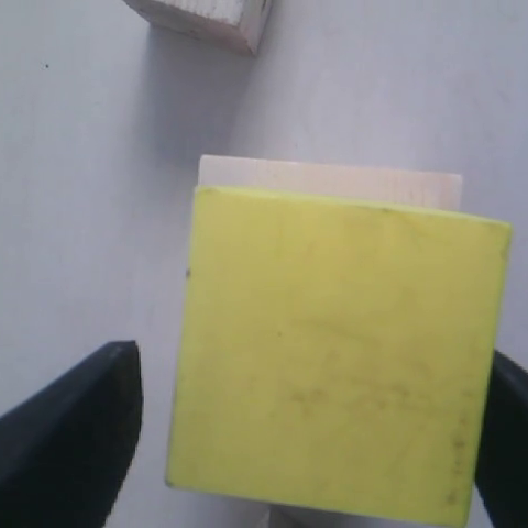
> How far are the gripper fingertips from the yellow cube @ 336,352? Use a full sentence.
Measured at the fingertips, my distance to the yellow cube @ 336,352 is 20 millimeters.
